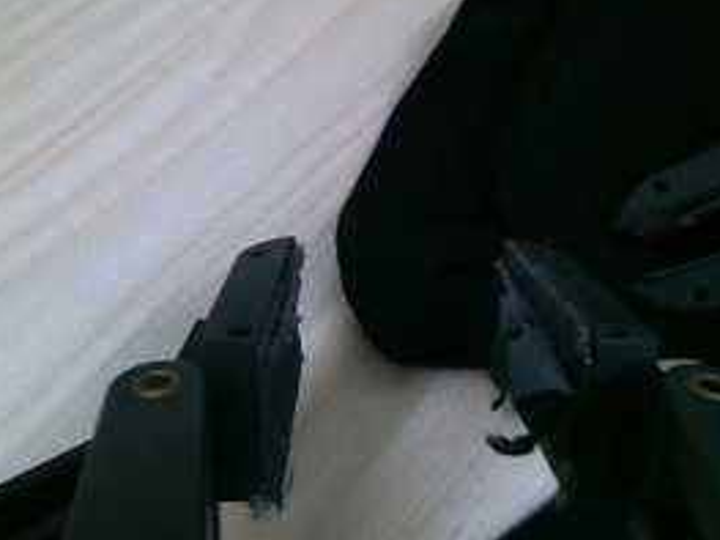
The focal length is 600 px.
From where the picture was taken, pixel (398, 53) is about 16 cm away.
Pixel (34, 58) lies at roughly 15 cm from the camera.
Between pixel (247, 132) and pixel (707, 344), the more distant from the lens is pixel (247, 132).
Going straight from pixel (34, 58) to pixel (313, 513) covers 13 cm.
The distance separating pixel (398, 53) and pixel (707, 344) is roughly 10 cm.
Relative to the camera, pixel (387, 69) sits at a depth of 16 cm.
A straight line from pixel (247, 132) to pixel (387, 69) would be 4 cm long.
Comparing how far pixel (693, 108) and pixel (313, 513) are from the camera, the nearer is pixel (313, 513).
